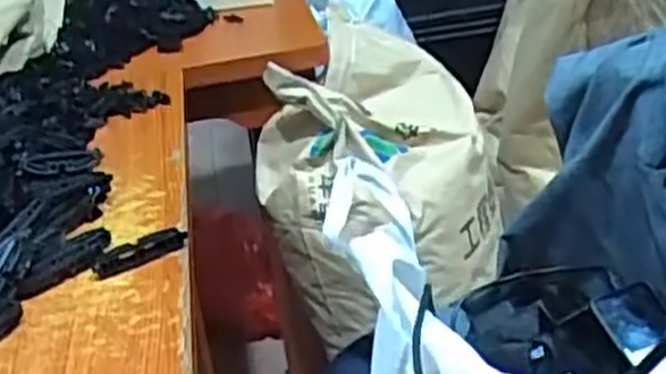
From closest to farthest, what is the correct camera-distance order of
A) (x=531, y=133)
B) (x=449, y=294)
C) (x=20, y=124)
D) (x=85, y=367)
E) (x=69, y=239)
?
1. (x=85, y=367)
2. (x=69, y=239)
3. (x=20, y=124)
4. (x=449, y=294)
5. (x=531, y=133)

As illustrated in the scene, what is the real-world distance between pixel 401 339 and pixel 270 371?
2.885 ft

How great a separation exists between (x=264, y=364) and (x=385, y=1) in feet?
2.28

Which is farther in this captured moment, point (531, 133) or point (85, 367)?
point (531, 133)

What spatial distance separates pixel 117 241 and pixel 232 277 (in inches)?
28.99

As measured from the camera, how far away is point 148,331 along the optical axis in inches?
24.18

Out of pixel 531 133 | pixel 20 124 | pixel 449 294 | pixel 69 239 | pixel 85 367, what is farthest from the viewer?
pixel 531 133

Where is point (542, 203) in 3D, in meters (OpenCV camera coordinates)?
(0.178, 0.014, 0.750)

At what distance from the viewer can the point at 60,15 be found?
1.14 metres

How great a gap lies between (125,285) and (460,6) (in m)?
1.42

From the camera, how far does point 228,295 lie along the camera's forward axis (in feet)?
4.70

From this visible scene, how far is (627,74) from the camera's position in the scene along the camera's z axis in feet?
2.22

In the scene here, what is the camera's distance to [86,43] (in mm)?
1126

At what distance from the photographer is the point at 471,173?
108.9 centimetres

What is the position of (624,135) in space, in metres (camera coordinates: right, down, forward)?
(0.224, -0.040, 0.683)

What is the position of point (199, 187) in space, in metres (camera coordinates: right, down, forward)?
(-0.298, 0.001, 1.878)

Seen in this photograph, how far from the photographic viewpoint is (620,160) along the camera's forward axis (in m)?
0.69

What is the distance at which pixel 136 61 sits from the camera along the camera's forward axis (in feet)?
3.63

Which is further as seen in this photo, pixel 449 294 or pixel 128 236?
pixel 449 294

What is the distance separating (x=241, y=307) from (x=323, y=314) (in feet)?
1.24

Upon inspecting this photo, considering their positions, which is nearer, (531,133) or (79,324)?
(79,324)

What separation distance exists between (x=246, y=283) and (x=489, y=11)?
2.955ft

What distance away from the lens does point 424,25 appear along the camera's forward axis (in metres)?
1.90
